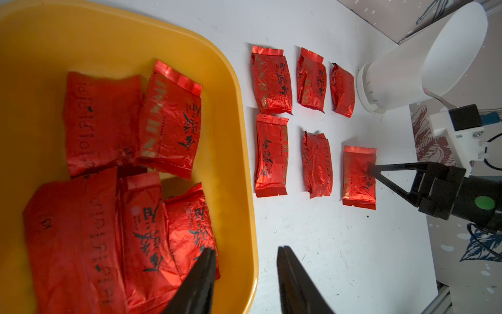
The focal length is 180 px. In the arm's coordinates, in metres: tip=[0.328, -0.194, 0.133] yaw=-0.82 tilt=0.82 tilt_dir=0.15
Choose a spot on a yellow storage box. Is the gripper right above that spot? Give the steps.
Yellow storage box: pixel (239, 130)
Where the gripper would land: (199, 223)
Gap right in the image ≈ 0.024 m
Gap up in the image ≈ 0.083 m
Image right, in the arm's axes = (cos(yaw), sin(yaw)) = (cos(-0.82), sin(-0.82)) = (0.682, -0.731)
Image up, in the arm's axes = (-sin(yaw), cos(yaw)) = (0.731, 0.682)
Move = gap right × image right + gap up × image up = 0.024 × (0.682, -0.731) + 0.083 × (0.731, 0.682) = (0.077, 0.039) m
New position = tip + move = (0.328, -0.194) + (0.077, 0.039) = (0.405, -0.155) m
Distance to move = √(0.077² + 0.039²) = 0.086 m
Lined up (within 0.02 m)? 0.086 ≥ 0.02, so no
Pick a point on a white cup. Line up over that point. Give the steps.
White cup: pixel (408, 68)
Where the gripper would land: (199, 223)
Gap right in the image ≈ 0.353 m
Gap up in the image ≈ 0.233 m
Image right, in the arm's axes = (cos(yaw), sin(yaw)) = (cos(-0.82), sin(-0.82)) = (0.682, -0.731)
Image up, in the arm's axes = (-sin(yaw), cos(yaw)) = (0.731, 0.682)
Move = gap right × image right + gap up × image up = 0.353 × (0.682, -0.731) + 0.233 × (0.731, 0.682) = (0.411, -0.099) m
New position = tip + move = (0.328, -0.194) + (0.411, -0.099) = (0.739, -0.293) m
Distance to move = √(0.411² + (-0.099)²) = 0.423 m
Already lined up (within 0.02 m)? 0.423 ≥ 0.02, so no
